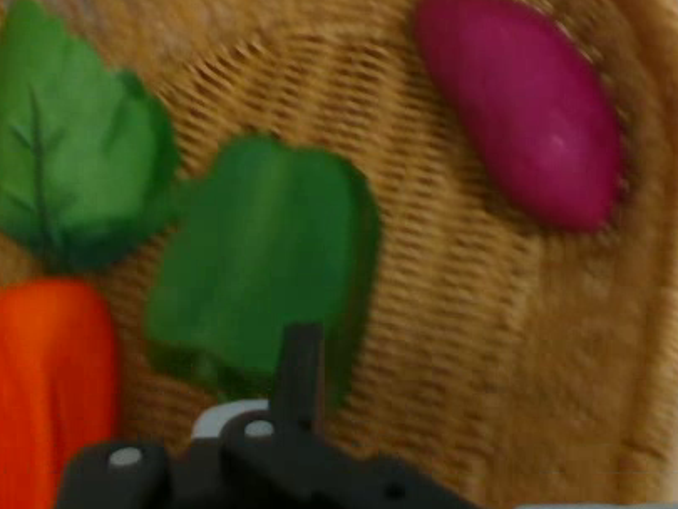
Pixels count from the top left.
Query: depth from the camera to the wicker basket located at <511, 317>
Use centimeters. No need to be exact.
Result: 34cm
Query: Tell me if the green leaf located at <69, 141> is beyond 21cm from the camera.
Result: yes
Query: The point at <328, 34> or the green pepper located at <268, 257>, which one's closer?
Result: the green pepper located at <268, 257>
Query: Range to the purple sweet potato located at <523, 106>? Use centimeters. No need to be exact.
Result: 32cm
